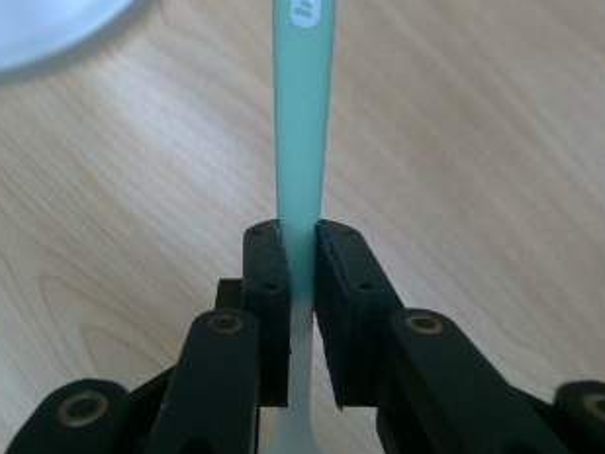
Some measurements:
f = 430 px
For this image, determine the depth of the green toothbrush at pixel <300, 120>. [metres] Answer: approx. 0.085 m
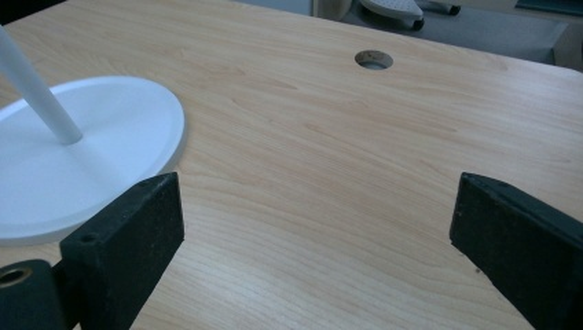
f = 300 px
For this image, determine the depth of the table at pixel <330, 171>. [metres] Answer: approx. 0.265 m
